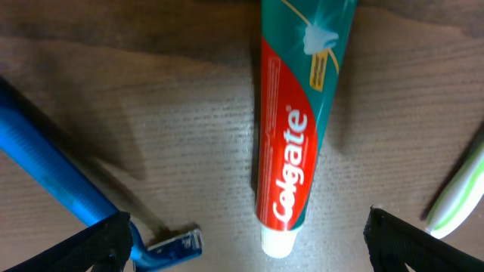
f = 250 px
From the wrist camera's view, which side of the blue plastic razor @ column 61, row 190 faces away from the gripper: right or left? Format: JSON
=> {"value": "left"}
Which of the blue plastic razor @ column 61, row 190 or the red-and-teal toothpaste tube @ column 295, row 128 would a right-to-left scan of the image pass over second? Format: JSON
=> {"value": "the blue plastic razor"}
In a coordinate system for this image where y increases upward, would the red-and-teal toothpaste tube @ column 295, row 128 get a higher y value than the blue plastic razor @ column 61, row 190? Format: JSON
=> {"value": "yes"}
